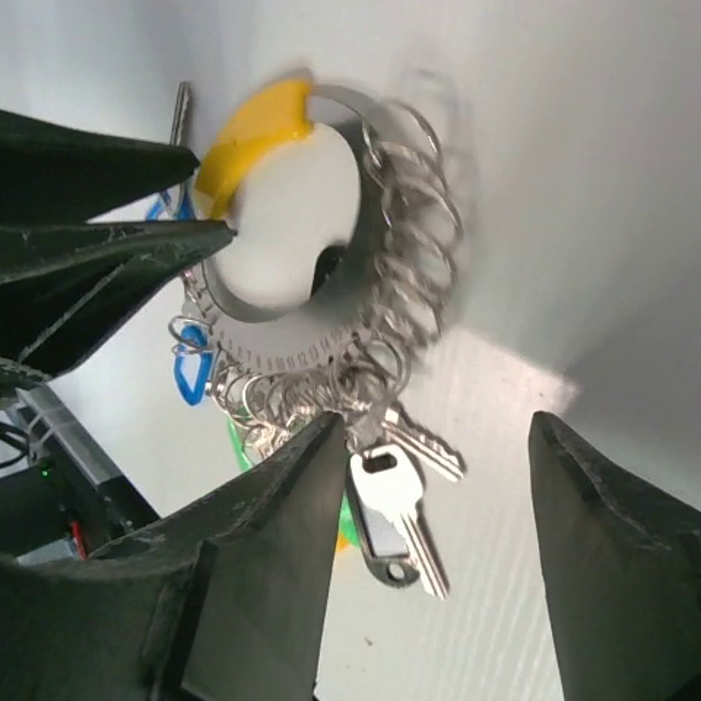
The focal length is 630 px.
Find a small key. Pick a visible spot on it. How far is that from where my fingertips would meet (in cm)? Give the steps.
Where the fingertips would meet: pixel (435, 423), depth ≈ 14.9 cm
Small key: pixel (384, 468), depth ≈ 20.4 cm
Ahead = object depth − fingertip depth = 20.4 − 14.9 = 5.5 cm
Right of the fingertips ≈ -1.7 cm
Down from the fingertips ≈ 2.1 cm
Distance = √(ahead² + right² + down²) = √(5.5² + (-1.7)² + 2.1²) = 6.1 cm
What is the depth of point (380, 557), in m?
0.223
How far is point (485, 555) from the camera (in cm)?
18.4
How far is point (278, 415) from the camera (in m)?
0.231
